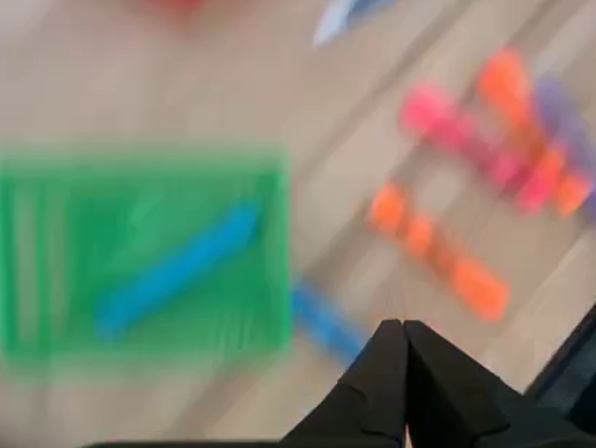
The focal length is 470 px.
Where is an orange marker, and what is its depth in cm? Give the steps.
Pixel: (436, 250)
Edges: (376, 197), (502, 312)
Size in pixels = sqrt((502 - 376)^2 + (312 - 197)^2) = 171 px
Real size: about 12.3 cm
Depth = focal length * real size / size in pixels = 470 * 12.3 / 171 = 33.8 cm
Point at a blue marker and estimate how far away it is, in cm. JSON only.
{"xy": [178, 269], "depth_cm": 30.4}
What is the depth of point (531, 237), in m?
0.350
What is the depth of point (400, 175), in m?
0.333
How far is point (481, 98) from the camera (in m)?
0.340
